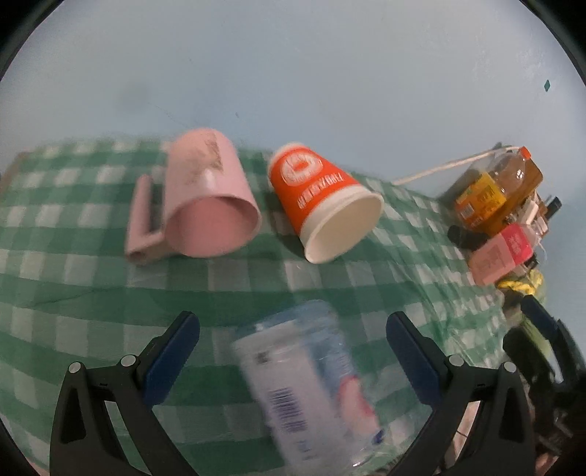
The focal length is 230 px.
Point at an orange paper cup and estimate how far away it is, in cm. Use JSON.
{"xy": [330, 210], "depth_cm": 16.3}
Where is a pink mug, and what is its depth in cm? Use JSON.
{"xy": [210, 209], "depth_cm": 17.2}
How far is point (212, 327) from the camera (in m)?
0.15
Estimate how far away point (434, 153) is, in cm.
32.7
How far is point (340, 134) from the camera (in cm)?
28.4
